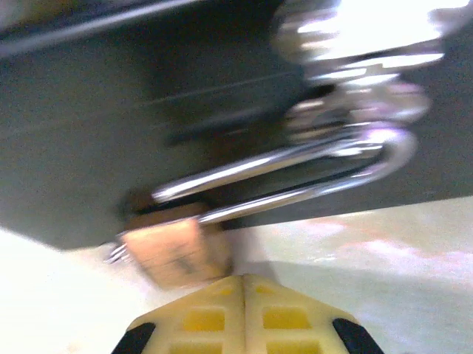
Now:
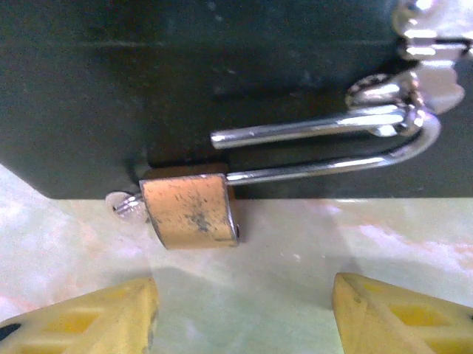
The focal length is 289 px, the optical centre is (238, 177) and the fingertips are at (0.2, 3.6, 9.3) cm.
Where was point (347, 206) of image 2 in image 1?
[351, 221]
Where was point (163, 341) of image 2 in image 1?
out of view
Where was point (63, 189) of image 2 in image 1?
[70, 241]
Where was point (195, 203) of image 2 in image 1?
[175, 248]
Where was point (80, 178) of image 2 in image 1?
[82, 229]
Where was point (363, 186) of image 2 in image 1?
[362, 200]
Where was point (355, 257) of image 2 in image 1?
[364, 279]
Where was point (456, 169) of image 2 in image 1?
[467, 167]
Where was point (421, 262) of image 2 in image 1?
[444, 277]
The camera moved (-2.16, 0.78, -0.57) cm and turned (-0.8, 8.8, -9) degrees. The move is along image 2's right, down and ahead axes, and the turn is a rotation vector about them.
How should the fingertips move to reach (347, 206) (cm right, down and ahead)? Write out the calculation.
Match in image 1: (351, 221)
Lens distortion: small
Corrected for the turn = (351, 221) rotated by (0.8, -8.8, 9) degrees = (295, 228)
Shift in x = 295 - 347 = -52 px
Pixels from centre = 295 - 238 = 57 px
Depth = (focal length * move right - pixels from centre * move ahead) / shift = (289 * (-2.16) - 57 * (-0.57)) / (-52) = (-624.24 - (-32.49)) / (-52) = -591.75 / (-52) = 11.4 cm
Right of the camera = (x - centre x) * depth / focal length = (347 - 238) * 11.4 / 289 = 4.3 cm
Down from the camera = (y - centre y) * depth / focal length = (206 - 177) * 11.4 / 289 = 1.1 cm
From the fingertips = (right, down, depth) - fingertips = (4.3, 1.1, 11.4) - (0.2, 3.6, 9.3) = (4.1, -2.5, 2.1) cm
Between the fingers? no
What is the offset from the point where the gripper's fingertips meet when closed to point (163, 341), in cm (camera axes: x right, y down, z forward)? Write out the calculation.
Match in image 1: out of view, so can't triangulate
Depth: about 9.0 cm
Right of the camera = (x - centre x) * depth / focal length = (163 - 238) * 9.0 / 289 = -2.3 cm
Down from the camera = (y - centre y) * depth / focal length = (341 - 177) * 9.0 / 289 = 5.1 cm
From the fingertips = (right, down, depth) - fingertips = (-2.3, 5.1, 9.0) - (0.2, 3.6, 9.3) = (-2.5, 1.5, -0.3) cm
Between the fingers? maybe
